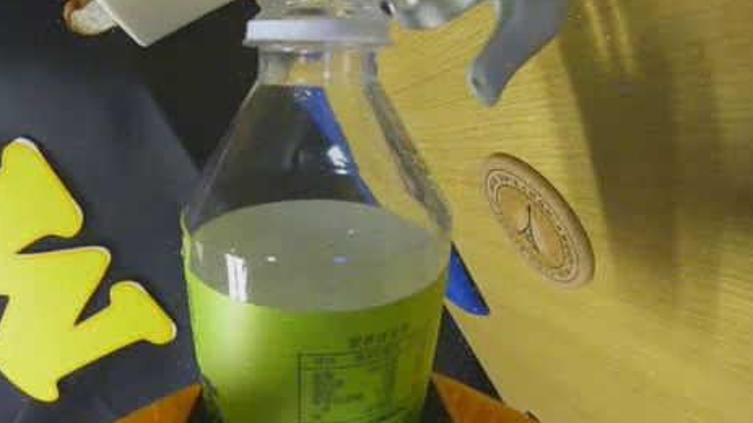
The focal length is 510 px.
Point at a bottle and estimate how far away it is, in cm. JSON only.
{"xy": [317, 222], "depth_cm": 9.4}
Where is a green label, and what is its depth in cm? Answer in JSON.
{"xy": [317, 376], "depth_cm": 9.2}
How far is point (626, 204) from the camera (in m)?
0.223
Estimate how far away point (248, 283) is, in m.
0.093
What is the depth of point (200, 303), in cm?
10.2
